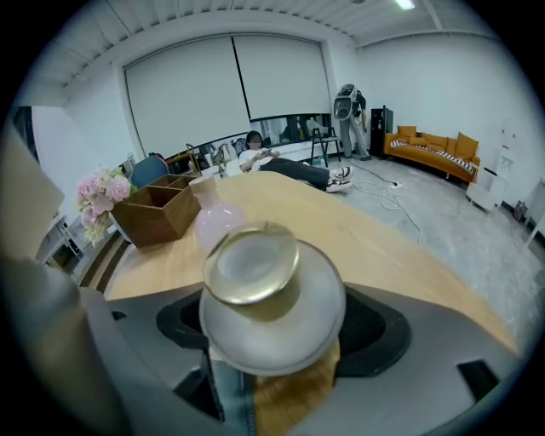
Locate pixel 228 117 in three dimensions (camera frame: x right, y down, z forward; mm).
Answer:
(-709, -1560, 1581)

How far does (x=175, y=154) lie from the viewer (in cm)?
153.5

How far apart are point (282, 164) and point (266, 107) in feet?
4.24

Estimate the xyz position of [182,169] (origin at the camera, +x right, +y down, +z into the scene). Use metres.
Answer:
(-1.532, -0.839, 1.773)

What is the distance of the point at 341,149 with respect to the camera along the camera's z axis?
2.40 meters

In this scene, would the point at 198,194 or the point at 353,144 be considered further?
the point at 353,144

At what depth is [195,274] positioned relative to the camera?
15.4 cm

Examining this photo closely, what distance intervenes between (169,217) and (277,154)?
5.884 ft

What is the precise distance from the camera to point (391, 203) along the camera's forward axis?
88.4cm

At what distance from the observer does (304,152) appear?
2.15 metres

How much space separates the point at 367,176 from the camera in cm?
139.2

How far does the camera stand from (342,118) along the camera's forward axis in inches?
70.87

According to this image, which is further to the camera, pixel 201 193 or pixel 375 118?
pixel 375 118

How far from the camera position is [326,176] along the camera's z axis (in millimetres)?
1141

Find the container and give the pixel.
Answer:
(255, 289)

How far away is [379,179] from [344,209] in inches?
64.31

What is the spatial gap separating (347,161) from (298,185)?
2348mm

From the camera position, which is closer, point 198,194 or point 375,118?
point 198,194
